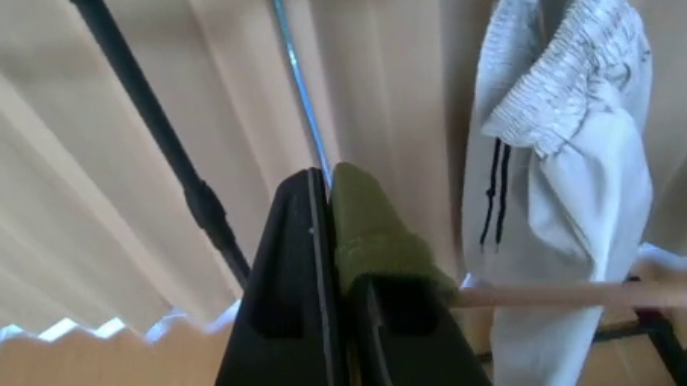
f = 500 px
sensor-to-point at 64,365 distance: 1291 millimeters
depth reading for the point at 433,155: 835 millimeters
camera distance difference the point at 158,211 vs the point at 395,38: 242 millimeters
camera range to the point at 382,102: 767 millimeters
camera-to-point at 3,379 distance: 1295 millimeters
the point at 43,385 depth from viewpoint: 1264 millimeters
